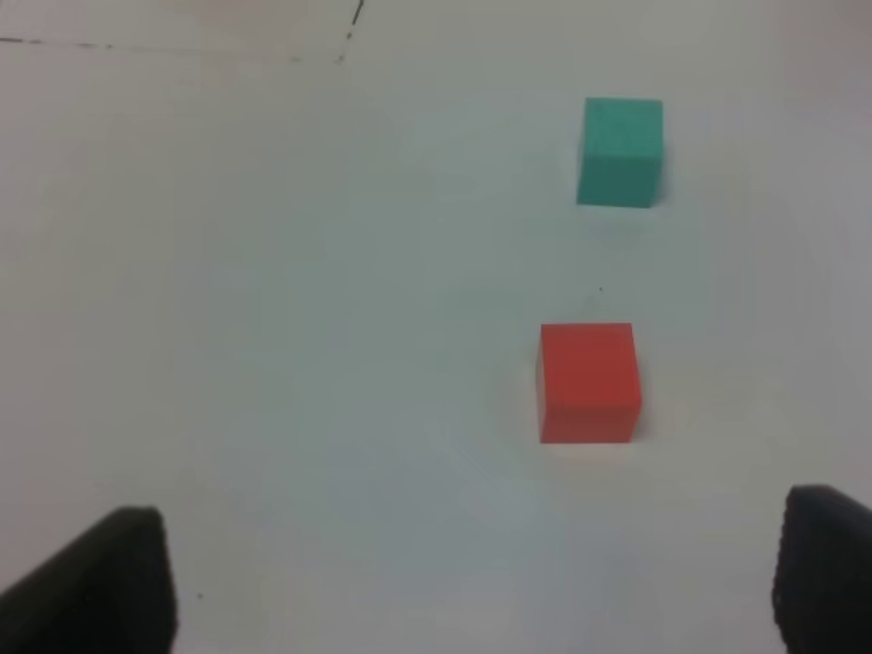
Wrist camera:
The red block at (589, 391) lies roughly 24.3 centimeters from the fingertips.
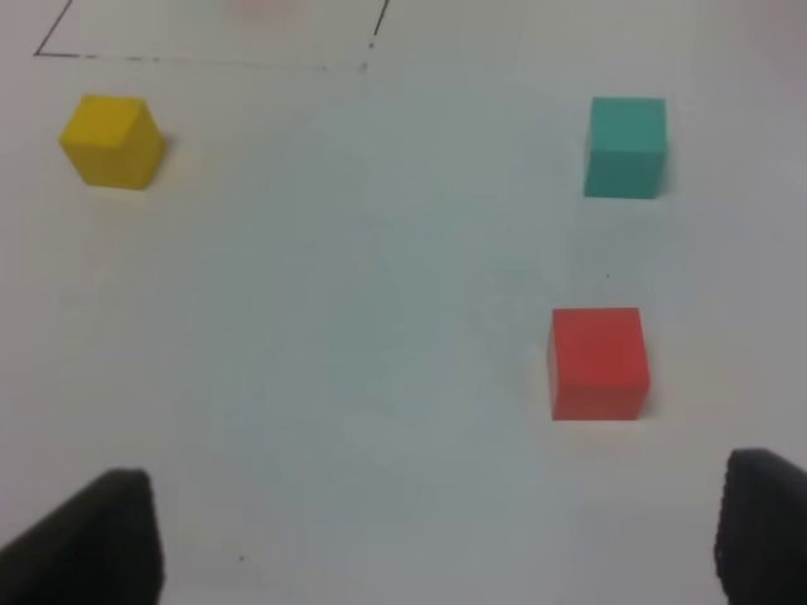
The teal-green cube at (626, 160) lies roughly 35.2 centimeters from the fingertips.
